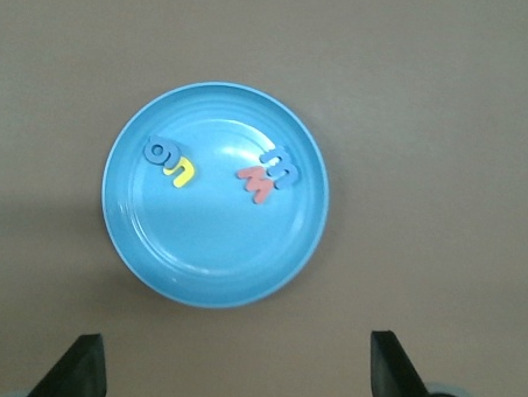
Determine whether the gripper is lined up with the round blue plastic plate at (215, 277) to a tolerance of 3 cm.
No
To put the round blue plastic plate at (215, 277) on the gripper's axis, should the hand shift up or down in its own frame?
Down
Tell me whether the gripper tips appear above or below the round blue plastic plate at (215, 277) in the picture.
Below
